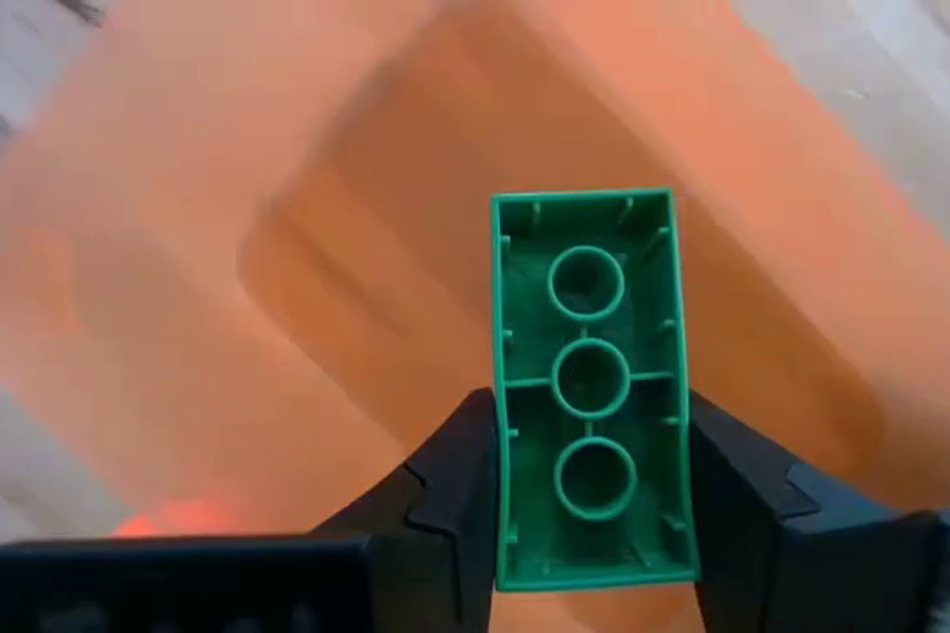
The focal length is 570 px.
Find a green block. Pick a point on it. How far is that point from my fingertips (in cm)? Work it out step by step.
Where the fingertips would meet: pixel (582, 416), depth ≈ 10.9 cm
Green block: pixel (590, 333), depth ≈ 9.8 cm
Forward = object depth - fingertip depth = 9.8 - 10.9 = -1.1 cm
Right of the fingertips ≈ 0.0 cm
Down from the fingertips ≈ -1.6 cm
Straight-line distance = √(forward² + right² + down²) = √((-1.1)² + 0.0² + (-1.6)²) = 1.9 cm
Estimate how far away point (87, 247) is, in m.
0.164
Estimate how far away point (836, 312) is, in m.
0.151
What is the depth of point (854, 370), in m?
0.153
